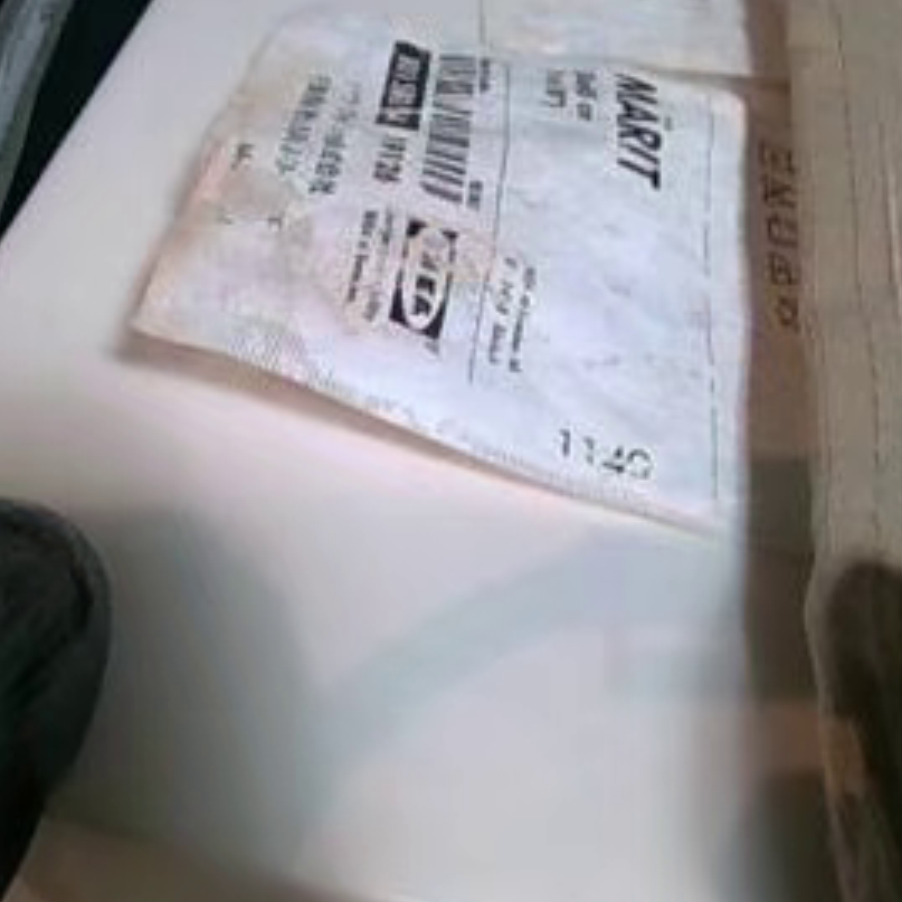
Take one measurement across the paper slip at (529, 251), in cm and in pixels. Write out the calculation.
True size ≈ 5.7 cm
Edge pixels: (208, 144), (742, 323)
Size in pixels = √((742 − 208)² + (323 − 144)²) = 563 px
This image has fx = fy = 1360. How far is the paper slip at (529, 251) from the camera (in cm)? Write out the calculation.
Distance = focal length × true size ÷ size in pixels = 1360 × 5.7 ÷ 563 = 13.8 cm
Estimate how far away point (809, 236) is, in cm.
14.3
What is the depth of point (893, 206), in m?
0.15
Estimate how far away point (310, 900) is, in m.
0.10
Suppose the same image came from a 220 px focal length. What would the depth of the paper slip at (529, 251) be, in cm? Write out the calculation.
Distance = focal length × true size ÷ size in pixels = 220 × 5.7 ÷ 563 = 2.2 cm
